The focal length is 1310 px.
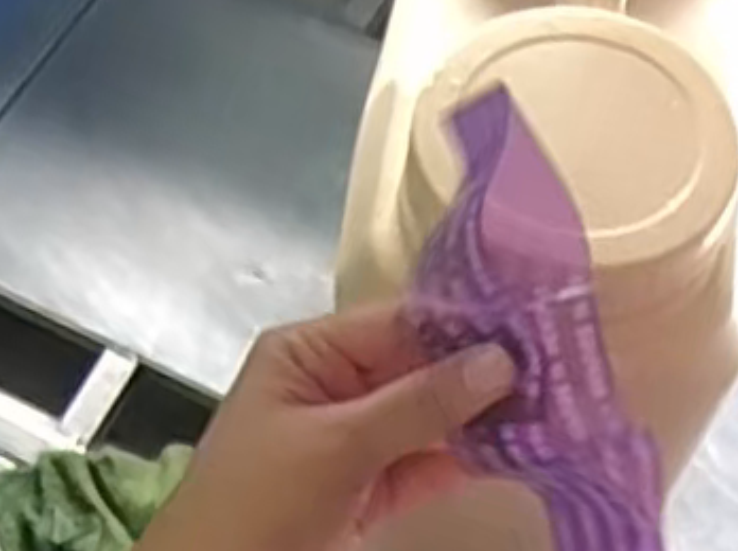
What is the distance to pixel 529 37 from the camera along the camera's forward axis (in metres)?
0.500

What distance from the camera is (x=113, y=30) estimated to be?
110.5 cm

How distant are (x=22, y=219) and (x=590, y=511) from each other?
26.64 inches

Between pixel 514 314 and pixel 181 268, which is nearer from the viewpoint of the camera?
pixel 514 314

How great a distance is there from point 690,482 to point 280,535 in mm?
557

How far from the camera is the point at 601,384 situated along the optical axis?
1.164 feet

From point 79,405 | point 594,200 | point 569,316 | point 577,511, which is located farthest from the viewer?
point 79,405

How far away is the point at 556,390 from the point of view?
35.8 cm

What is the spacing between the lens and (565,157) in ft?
1.543

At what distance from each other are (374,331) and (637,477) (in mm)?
90

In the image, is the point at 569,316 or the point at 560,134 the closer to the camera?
the point at 569,316

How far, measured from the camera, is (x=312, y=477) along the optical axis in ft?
1.202

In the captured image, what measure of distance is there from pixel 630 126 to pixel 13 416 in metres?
0.581

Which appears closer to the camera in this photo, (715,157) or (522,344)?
(522,344)

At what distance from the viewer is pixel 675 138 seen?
18.76 inches

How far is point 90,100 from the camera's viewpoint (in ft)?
3.492

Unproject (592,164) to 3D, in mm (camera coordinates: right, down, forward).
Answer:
(80, -40, 470)

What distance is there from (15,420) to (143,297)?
12.4 centimetres

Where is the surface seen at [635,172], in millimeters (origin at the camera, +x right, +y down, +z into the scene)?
(94, -36, 469)

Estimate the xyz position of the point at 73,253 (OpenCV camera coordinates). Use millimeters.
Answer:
(-220, -17, 971)

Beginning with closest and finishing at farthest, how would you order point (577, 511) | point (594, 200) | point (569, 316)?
point (569, 316) → point (577, 511) → point (594, 200)

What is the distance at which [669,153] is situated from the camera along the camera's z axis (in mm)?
473

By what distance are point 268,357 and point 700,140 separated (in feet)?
0.612
